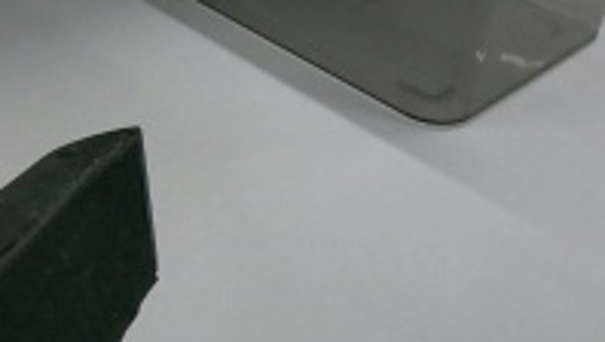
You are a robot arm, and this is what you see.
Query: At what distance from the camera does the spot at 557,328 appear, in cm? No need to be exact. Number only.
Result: 20
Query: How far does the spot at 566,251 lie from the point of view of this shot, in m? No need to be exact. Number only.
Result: 0.22
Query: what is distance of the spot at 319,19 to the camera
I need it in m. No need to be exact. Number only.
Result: 0.30
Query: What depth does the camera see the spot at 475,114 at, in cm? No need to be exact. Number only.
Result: 29
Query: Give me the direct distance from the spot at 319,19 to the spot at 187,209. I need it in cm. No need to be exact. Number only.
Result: 11
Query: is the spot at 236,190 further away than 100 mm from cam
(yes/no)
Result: yes
